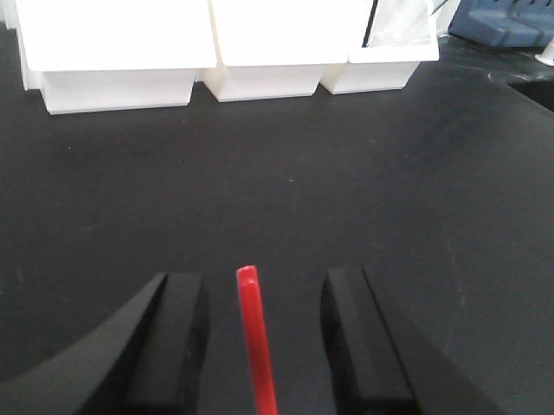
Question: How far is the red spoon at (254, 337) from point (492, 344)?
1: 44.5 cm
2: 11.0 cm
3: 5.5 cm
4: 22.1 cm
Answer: 4

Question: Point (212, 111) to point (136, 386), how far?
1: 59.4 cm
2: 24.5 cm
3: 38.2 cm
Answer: 3

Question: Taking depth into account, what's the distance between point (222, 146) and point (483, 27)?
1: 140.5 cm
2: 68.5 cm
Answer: 2

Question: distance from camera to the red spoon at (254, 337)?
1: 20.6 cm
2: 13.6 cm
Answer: 2

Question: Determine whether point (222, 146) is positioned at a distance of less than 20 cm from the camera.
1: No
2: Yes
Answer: 1

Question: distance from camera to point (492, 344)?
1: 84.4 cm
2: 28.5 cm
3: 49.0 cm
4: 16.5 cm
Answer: 2

